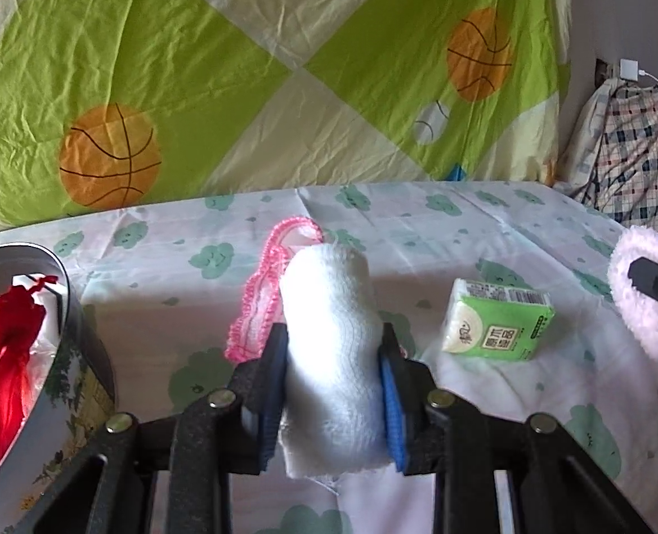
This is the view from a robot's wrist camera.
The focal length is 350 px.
- Pixel (393, 274) — depth?
- ~0.302m
- With pixel (112, 120) as zero, what's the depth of pixel (511, 157)?
- ~0.218m
- So how far away from us is pixel (70, 350) in this picture?
- ~0.129m
- depth of pixel (242, 5)
- ~0.300m
- How far away from the viewer does pixel (91, 130) sit?
- ~0.322m
- What is the distance between the camera and pixel (308, 5)?
- ~0.325m
